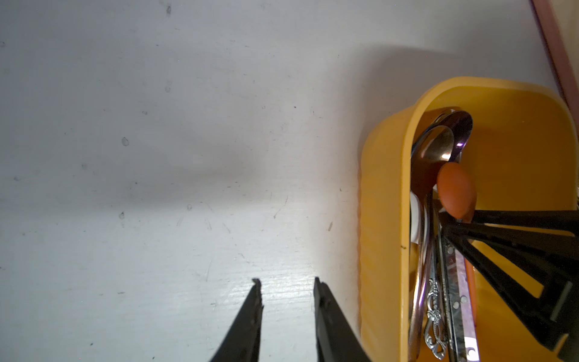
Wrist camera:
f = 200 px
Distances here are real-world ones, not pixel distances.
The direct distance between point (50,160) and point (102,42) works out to 8.0 centimetres.
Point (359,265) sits 18.9 centimetres from the camera.
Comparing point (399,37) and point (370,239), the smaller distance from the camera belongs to point (370,239).
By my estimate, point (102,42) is 13.5 centimetres from the camera.
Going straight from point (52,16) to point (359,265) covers 28.4 centimetres.
